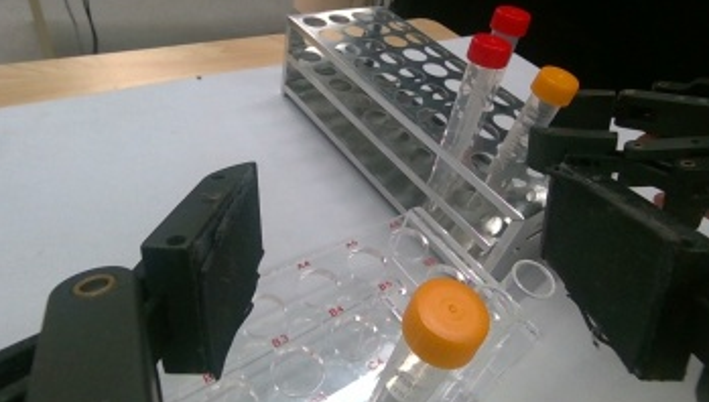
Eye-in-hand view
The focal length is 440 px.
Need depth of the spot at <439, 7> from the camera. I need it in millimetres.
1395
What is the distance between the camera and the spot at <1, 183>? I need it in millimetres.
268
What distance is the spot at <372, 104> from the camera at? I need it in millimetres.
312
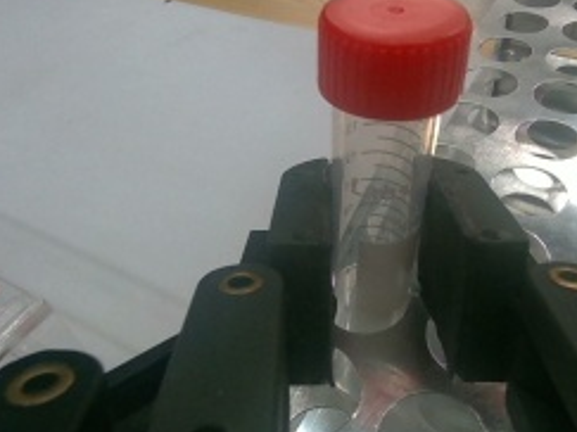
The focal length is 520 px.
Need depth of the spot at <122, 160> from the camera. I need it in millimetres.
268
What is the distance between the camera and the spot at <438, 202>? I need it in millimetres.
82
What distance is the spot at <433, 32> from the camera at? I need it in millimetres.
60
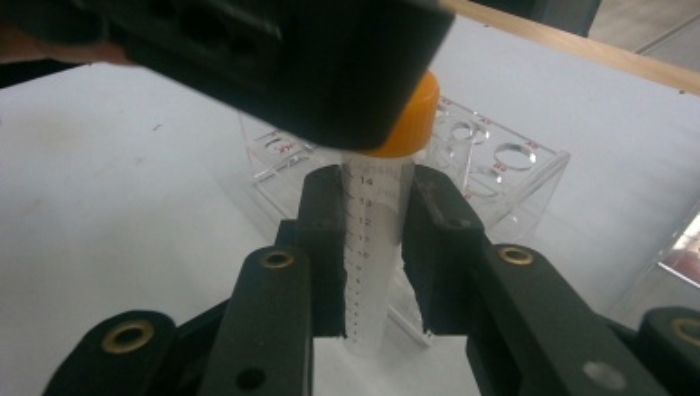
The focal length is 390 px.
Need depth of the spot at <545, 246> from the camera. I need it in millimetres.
224
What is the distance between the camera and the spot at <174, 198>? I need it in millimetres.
255
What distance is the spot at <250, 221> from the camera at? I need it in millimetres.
240
